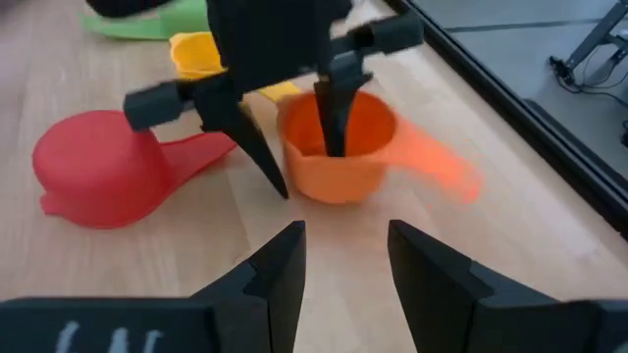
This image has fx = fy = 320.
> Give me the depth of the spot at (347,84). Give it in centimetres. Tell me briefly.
19.3 centimeters.
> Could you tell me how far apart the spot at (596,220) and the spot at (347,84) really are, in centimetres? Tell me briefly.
~25.9 centimeters
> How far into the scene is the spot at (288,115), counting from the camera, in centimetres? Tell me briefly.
Maybe 22.6 centimeters.
